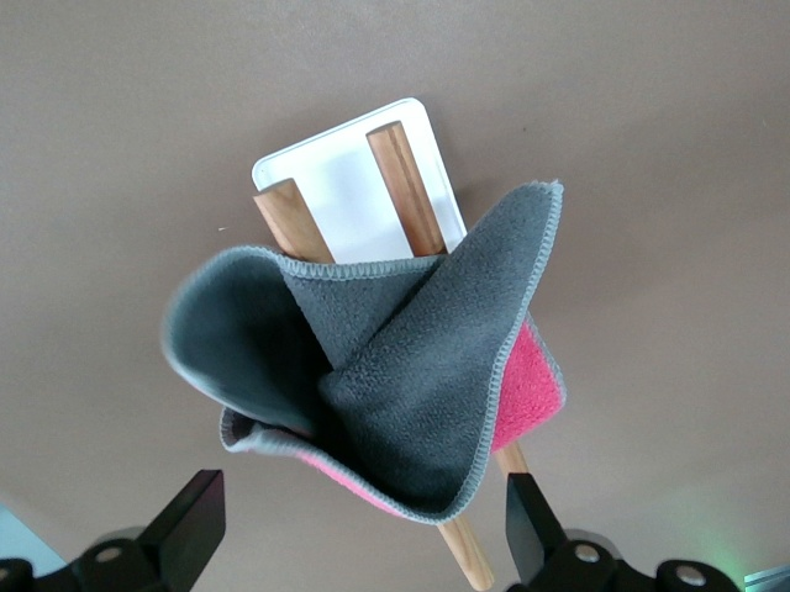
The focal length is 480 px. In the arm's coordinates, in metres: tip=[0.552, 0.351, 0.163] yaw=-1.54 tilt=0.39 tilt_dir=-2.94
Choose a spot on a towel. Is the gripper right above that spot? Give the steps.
Towel: pixel (372, 373)
Spot straight below the gripper: (367, 430)
Offset right in the image ≈ 0.003 m
Offset up in the image ≈ 0.026 m
Image right, in the arm's axes = (cos(yaw), sin(yaw)) = (cos(-1.54), sin(-1.54)) = (0.031, -1.000)
Image up, in the arm's axes = (-sin(yaw), cos(yaw)) = (1.000, 0.031)
Move = offset right × image right + offset up × image up = 0.003 × (0.031, -1.000) + 0.026 × (1.000, 0.031) = (0.026, -0.002) m
Target = tip + move = (0.552, 0.351) + (0.026, -0.002) = (0.578, 0.349) m
Length of the move = √(0.026² + (-0.002)²) = 0.026 m
Lined up (within 0.02 m)? 0.026 ≥ 0.02, so no
